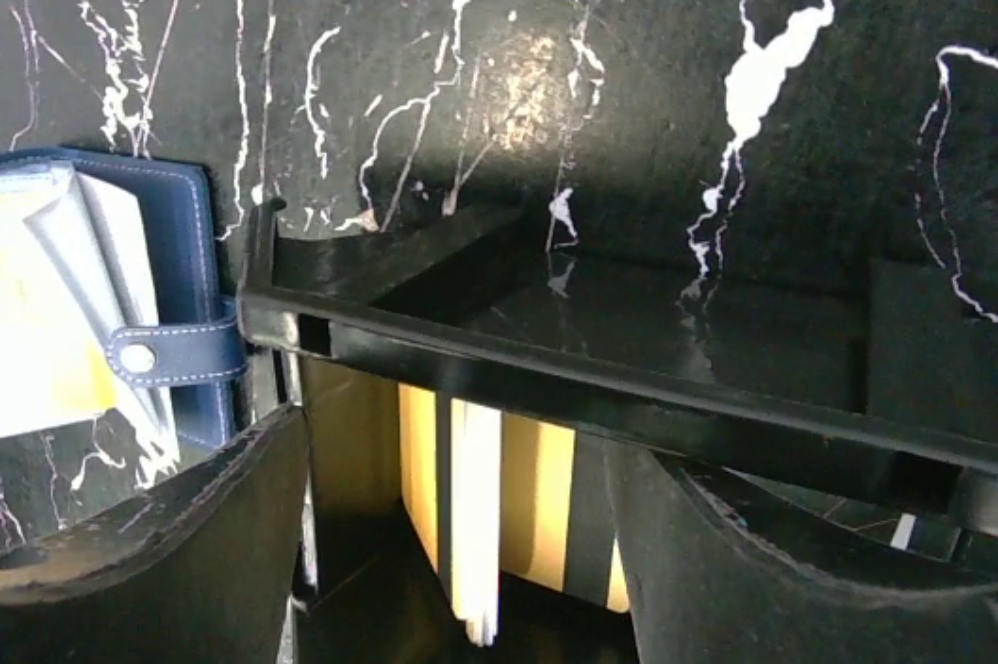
[request] From fingertips to the black open-topped tray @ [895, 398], what's the distance, in m? Reply in plain English.
[reply] 0.078 m, roughly.
